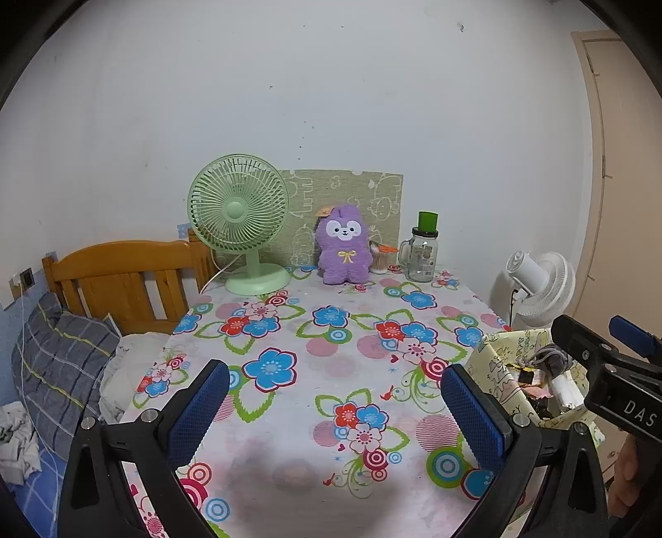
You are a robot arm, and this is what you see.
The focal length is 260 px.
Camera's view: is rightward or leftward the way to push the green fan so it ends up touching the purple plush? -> Rightward
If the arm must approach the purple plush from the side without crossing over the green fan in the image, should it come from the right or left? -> Right
